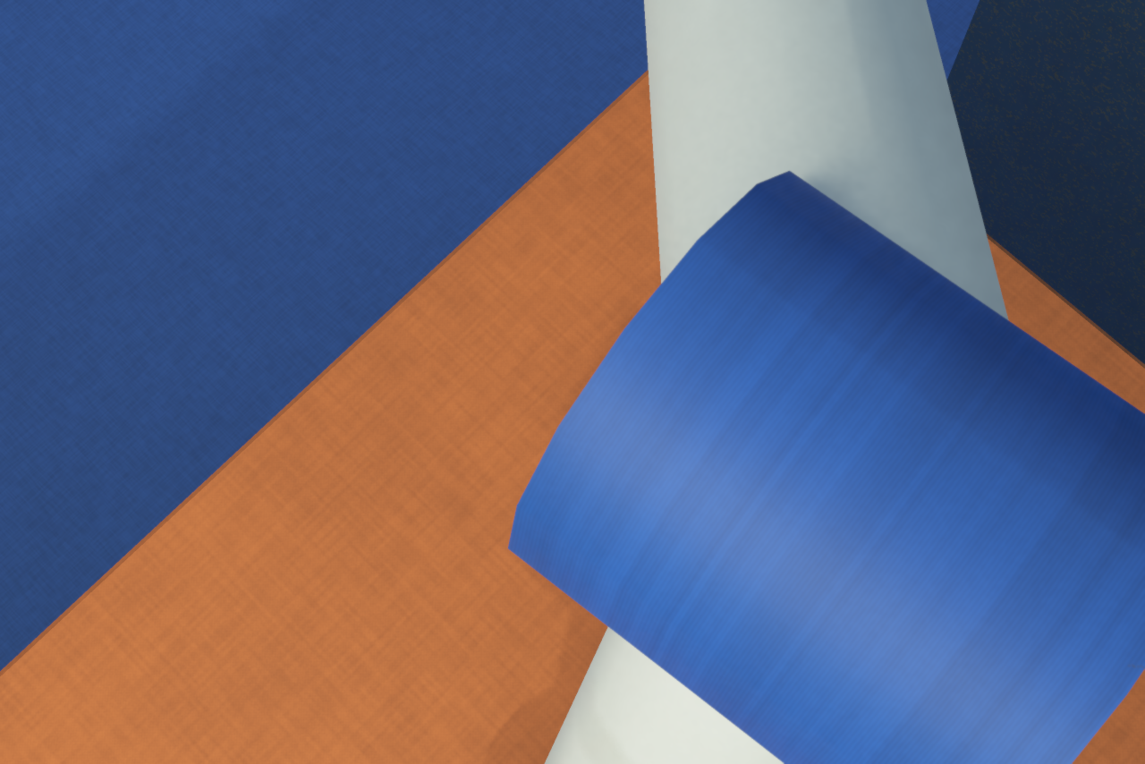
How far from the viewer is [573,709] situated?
0.773 ft

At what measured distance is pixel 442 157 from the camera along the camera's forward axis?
4.004 feet

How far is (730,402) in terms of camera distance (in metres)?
0.153

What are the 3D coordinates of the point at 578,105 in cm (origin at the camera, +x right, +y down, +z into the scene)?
(0.4, -20.9, 123.2)

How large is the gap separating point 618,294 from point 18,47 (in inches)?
35.70

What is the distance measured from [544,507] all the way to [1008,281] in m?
0.363

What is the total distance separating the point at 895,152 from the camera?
18.8cm

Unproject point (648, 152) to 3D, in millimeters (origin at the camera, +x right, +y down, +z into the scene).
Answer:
(24, -72, 513)

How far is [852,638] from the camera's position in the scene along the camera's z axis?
15.1cm

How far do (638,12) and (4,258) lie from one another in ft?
1.674

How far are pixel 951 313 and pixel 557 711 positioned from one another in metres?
0.316

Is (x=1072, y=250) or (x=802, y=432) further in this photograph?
(x=1072, y=250)

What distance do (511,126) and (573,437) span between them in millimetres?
1089

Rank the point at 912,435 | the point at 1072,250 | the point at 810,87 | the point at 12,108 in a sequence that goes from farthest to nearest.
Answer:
the point at 12,108, the point at 1072,250, the point at 810,87, the point at 912,435

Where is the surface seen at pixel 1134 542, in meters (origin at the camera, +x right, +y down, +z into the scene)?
(0.051, 0.015, 0.149)

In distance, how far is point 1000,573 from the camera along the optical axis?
14.8 cm

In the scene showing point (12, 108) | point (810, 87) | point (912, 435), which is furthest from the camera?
point (12, 108)

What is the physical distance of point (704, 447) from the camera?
0.506ft

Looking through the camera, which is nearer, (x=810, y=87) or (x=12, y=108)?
(x=810, y=87)

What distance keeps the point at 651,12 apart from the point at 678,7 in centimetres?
1.3

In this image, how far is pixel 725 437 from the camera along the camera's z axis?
154 millimetres

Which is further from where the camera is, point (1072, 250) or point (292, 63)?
point (292, 63)

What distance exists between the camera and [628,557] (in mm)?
161
